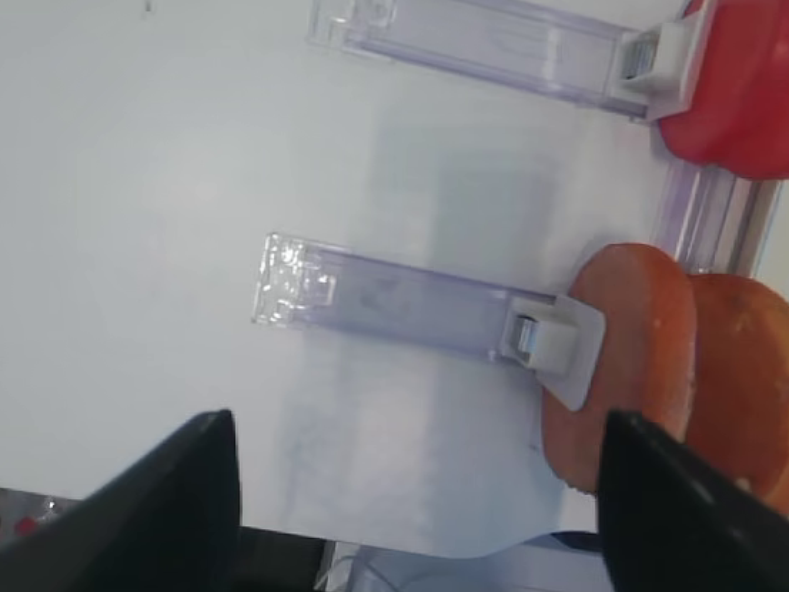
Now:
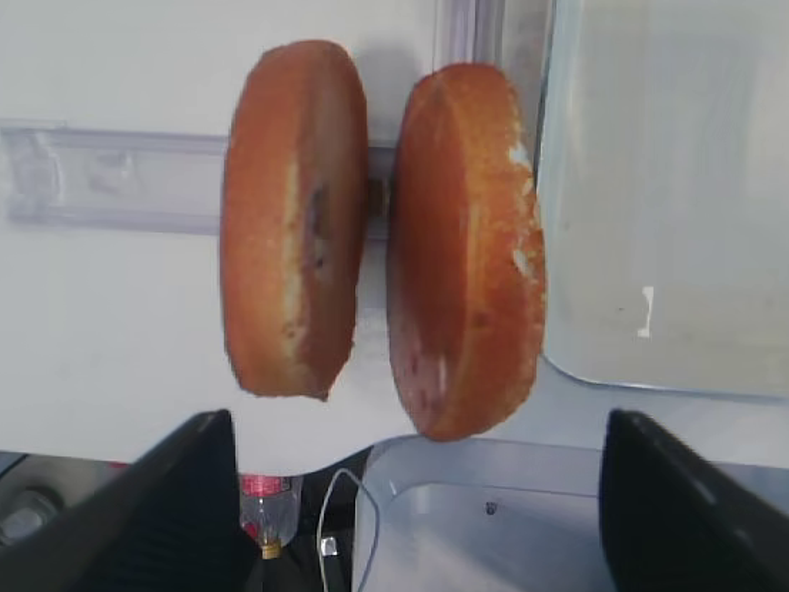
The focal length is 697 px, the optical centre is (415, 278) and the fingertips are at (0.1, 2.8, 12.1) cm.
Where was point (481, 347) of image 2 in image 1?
out of view
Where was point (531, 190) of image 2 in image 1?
out of view
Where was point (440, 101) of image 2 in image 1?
[740, 305]
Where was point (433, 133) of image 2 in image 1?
[726, 324]
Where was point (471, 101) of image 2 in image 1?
[777, 313]
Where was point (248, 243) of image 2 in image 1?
[669, 391]
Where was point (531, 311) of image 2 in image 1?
out of view
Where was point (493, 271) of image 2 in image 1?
out of view
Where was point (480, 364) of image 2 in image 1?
out of view
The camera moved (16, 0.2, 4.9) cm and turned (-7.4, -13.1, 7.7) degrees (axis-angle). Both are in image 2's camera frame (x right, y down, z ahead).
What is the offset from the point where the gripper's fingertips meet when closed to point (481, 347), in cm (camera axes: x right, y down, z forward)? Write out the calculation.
Same point in image 1: out of view, so can't triangulate
Depth by eye ≈ 14.8 cm
Right of the camera = (x - centre x) · depth / focal length = (481 - 415) · 14.8 / 697 = 1.4 cm
Down from the camera = (y - centre y) · depth / focal length = (347 - 278) · 14.8 / 697 = 1.5 cm
Offset = (right, down, depth) - fingertips = (1.4, 1.5, 14.8) - (0.1, 2.8, 12.1) = (1.3, -1.3, 2.7) cm
Between the fingers? no
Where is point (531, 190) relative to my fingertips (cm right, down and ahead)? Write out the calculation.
Same point in image 1: out of view, so can't triangulate
Depth by eye ≈ 15.1 cm
Right of the camera = (x - centre x) · depth / focal length = (531 - 415) · 15.1 / 697 = 2.5 cm
Down from the camera = (y - centre y) · depth / focal length = (190 - 278) · 15.1 / 697 = -1.9 cm
Offset = (right, down, depth) - fingertips = (2.5, -1.9, 15.1) - (0.1, 2.8, 12.1) = (2.4, -4.7, 3.0) cm
Between the fingers? no
